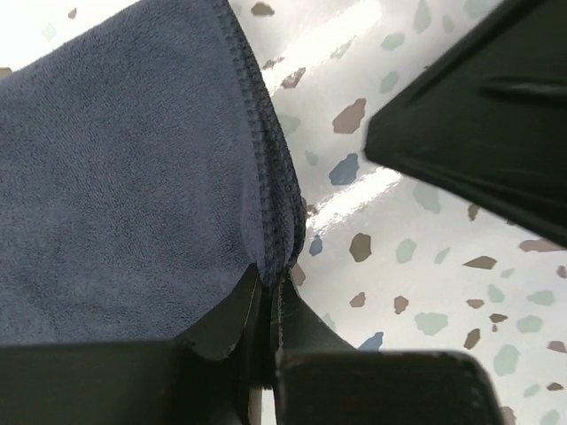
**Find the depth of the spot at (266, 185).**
About 13.6 centimetres

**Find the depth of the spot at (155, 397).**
About 3.0 centimetres

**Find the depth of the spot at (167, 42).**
About 14.7 centimetres

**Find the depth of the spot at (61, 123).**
About 15.3 centimetres

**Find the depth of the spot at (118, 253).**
About 16.9 centimetres

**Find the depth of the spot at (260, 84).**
About 14.4 centimetres

